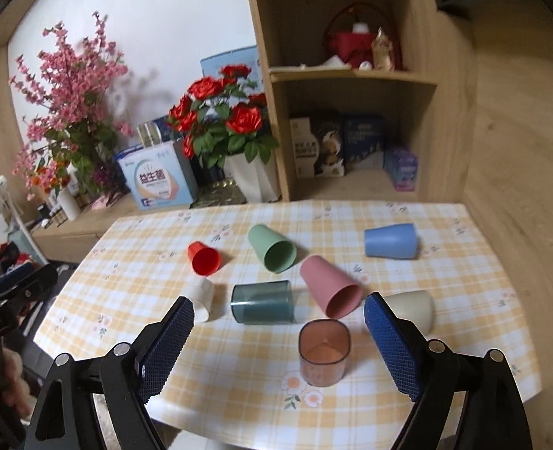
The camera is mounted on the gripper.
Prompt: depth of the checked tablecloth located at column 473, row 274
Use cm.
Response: 36.0 centimetres

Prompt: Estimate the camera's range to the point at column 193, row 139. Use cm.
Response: 54.6 centimetres

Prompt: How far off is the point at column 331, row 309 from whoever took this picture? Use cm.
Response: 36.6 centimetres

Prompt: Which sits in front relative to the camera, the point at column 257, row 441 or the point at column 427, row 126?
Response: the point at column 257, row 441

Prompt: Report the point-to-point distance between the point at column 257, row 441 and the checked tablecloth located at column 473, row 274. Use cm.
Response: 49.5 centimetres

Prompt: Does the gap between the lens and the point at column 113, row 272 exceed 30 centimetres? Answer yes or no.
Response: yes

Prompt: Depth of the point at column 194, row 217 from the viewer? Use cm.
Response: 69.3 centimetres

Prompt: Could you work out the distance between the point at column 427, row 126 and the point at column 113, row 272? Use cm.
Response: 95.1 centimetres

